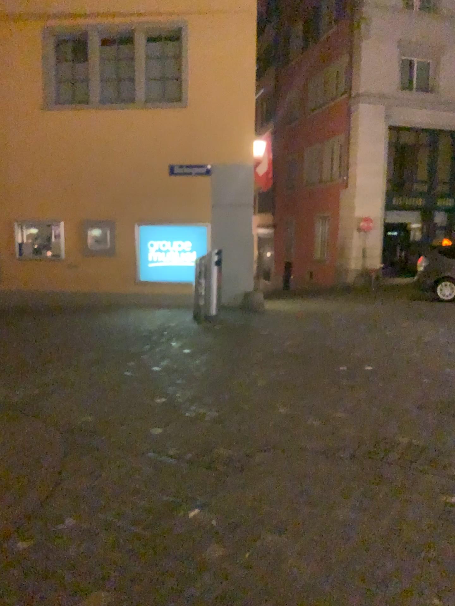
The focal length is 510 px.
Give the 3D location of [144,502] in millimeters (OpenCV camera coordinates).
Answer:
(-456, 1145, 2836)

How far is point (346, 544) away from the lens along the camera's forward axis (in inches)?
95.4

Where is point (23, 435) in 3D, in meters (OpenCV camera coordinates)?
(-1.51, 1.03, 3.78)

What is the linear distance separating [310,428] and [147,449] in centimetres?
125

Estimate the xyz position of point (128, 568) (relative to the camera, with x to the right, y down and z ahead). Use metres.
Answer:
(-0.44, 1.21, 2.28)

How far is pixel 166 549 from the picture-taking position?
2.40m

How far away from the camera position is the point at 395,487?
2949mm

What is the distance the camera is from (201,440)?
145 inches

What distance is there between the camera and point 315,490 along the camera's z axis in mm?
2947

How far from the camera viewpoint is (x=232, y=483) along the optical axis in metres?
3.05

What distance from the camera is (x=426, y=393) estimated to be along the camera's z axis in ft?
15.3

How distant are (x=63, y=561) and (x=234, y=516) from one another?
2.83 ft

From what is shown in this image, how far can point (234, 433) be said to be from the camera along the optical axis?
3812mm

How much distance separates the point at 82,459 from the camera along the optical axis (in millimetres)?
3381

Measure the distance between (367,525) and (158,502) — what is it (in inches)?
44.0
